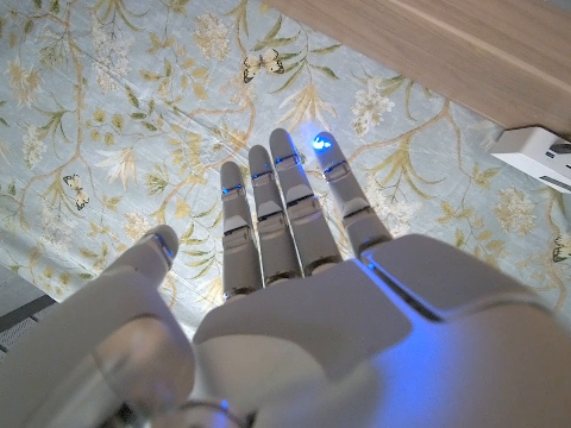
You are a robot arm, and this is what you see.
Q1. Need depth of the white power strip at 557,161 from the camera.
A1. approx. 0.479 m

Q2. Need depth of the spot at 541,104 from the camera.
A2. approx. 0.426 m

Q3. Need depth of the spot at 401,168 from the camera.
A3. approx. 0.559 m

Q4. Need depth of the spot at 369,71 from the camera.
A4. approx. 0.540 m

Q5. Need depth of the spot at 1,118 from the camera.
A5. approx. 0.595 m

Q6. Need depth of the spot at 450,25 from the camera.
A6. approx. 0.363 m

